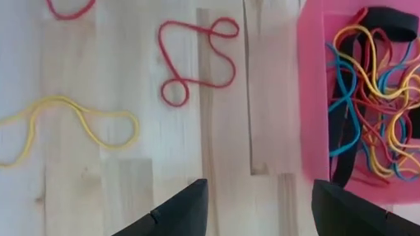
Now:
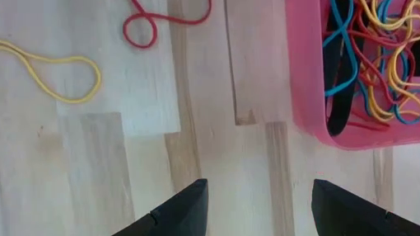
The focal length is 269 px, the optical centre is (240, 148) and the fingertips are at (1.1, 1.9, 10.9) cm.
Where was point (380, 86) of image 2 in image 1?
[380, 146]
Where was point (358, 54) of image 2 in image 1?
[360, 119]
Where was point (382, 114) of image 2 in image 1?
[382, 170]
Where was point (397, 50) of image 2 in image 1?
[395, 116]
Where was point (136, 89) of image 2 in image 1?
[167, 140]
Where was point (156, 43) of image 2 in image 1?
[187, 103]
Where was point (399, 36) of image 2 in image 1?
[397, 104]
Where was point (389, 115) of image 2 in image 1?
[389, 171]
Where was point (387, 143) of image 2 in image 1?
[387, 199]
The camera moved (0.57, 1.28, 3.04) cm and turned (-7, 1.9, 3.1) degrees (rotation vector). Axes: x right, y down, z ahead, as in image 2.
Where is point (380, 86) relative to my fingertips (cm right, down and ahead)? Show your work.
Same point in image 1: (380, 146)
Lens distortion: small
Without the rotation = (380, 146) rotated by (7, -1.9, -3.1) degrees = (369, 106)
Parallax in y = 106 - 86 = 20 px
Pixels from centre = 106 - 148 = -42 px
Depth = (focal length * move down - pixels from centre * move ahead) / parallax = (269 * 1.28 - (-42) * 3.04) / 20 = (344.32 - (-127.68)) / 20 = 472 / 20 = 23.6 cm
Right of the camera = (x - centre x) * depth / focal length = (380 - 240) * 23.6 / 269 = 12.3 cm
Down from the camera = (y - centre y) * depth / focal length = (86 - 148) * 23.6 / 269 = -5.4 cm
Offset = (right, down, depth) - fingertips = (12.3, -5.4, 23.6) - (1.1, 1.9, 10.9) = (11.2, -7.3, 12.7) cm
Is that point where the fingertips would close? no
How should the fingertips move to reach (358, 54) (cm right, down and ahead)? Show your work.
Same point in image 1: (360, 119)
Lens distortion: small
Without the rotation = (360, 119) rotated by (7, -1.9, -3.1) degrees = (349, 79)
Parallax in y = 79 - 54 = 25 px
Pixels from centre = 79 - 148 = -69 px
Depth = (focal length * move down - pixels from centre * move ahead) / parallax = (269 * 1.28 - (-69) * 3.04) / 25 = (344.32 - (-209.76)) / 25 = 554.08 / 25 = 22.2 cm
Right of the camera ~ 9.9 cm
Down from the camera ~ -7.8 cm
Offset = (right, down, depth) - fingertips = (9.9, -7.8, 22.2) - (1.1, 1.9, 10.9) = (8.8, -9.7, 11.3) cm
Is that point where the fingertips would close? no
